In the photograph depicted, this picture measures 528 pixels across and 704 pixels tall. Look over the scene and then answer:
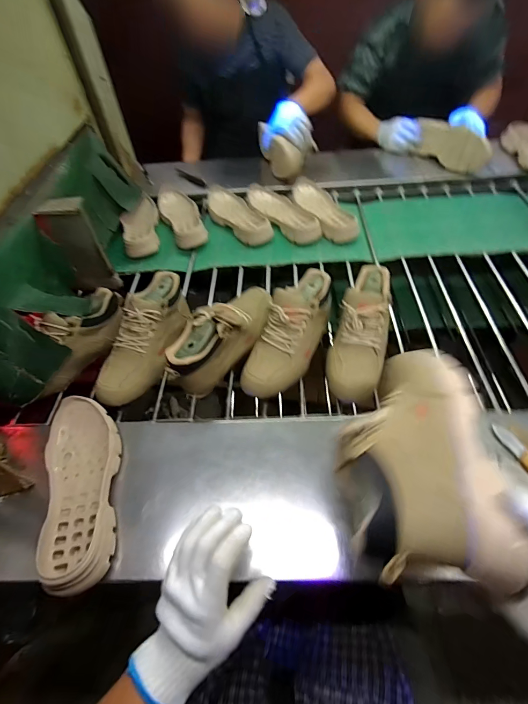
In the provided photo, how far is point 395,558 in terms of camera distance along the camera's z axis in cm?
32.0

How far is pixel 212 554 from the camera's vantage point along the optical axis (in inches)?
14.76

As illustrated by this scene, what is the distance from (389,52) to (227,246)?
1.013 meters

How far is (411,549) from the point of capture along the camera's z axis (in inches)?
12.53

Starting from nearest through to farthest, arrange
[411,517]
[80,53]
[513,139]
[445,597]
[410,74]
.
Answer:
[411,517], [80,53], [445,597], [513,139], [410,74]

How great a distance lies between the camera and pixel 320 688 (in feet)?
1.585

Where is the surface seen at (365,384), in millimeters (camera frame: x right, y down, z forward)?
(183, 58, 624)

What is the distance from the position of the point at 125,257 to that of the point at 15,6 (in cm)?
49.8

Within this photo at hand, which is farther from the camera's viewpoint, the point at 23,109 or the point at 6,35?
the point at 23,109

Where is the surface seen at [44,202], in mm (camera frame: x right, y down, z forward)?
(-456, -312, 723)

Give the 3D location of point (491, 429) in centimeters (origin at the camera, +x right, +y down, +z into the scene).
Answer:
(36.9, 12.5, 56.2)

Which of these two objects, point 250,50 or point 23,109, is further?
point 250,50

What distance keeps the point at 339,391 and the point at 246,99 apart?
47.44 inches

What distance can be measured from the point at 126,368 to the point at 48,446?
17.9cm

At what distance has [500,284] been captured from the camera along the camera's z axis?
2.715 feet

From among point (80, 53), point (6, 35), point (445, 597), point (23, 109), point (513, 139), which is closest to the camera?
point (6, 35)

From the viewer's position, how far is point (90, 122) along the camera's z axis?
94.3 cm

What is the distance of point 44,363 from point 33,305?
11.2 centimetres

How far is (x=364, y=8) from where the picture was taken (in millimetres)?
1178

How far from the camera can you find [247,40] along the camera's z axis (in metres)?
1.167

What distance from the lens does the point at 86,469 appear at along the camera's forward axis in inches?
21.57

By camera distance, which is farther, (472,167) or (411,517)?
(472,167)

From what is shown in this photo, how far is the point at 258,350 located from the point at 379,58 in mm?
1315
